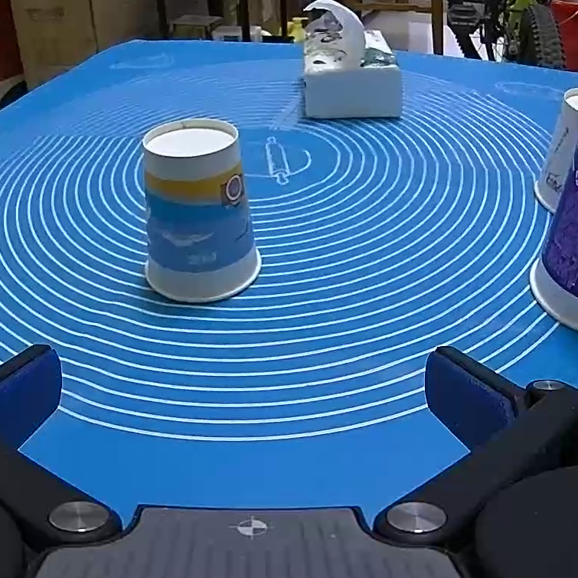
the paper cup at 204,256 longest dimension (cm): 9.8
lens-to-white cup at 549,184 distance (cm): 35.5
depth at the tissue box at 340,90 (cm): 48.9
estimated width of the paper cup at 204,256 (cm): 5.4
